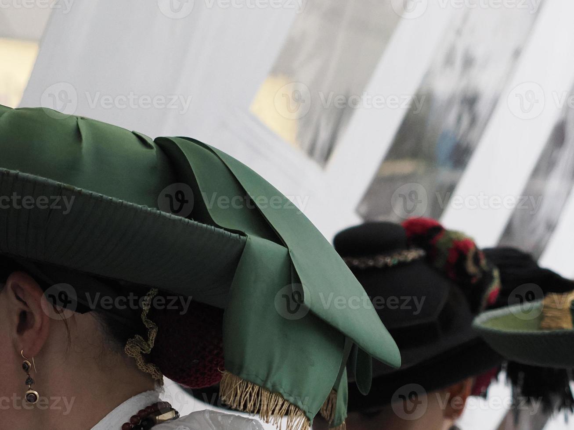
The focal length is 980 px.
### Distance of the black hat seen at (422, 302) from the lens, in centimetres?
103.3

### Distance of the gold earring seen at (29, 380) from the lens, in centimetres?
72.5

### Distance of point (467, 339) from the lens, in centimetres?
106.9

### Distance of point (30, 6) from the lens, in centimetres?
103.7

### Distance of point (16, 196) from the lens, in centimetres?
65.8

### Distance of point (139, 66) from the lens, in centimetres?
106.9

